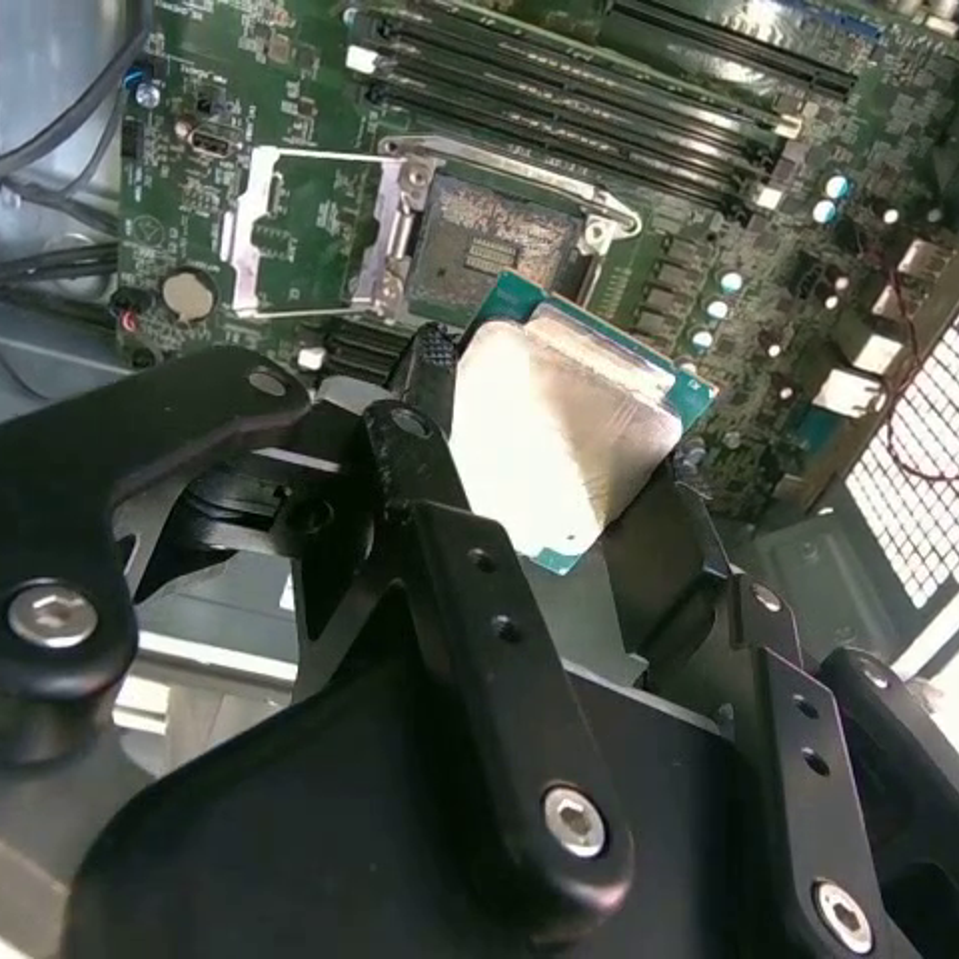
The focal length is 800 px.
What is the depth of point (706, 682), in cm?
10.4
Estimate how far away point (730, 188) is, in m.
0.292
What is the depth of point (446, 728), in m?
0.070
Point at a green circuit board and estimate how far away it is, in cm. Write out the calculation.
Position in the image: (798, 94)
Edges: (127, 126), (882, 283)
Apparent span = √((882 - 127)² + (283 - 126)²) = 771 px
Real span ≈ 28.8 cm
Distance = focal length × real span / apparent span = 800 × 28.8 / 771 = 29.9 cm
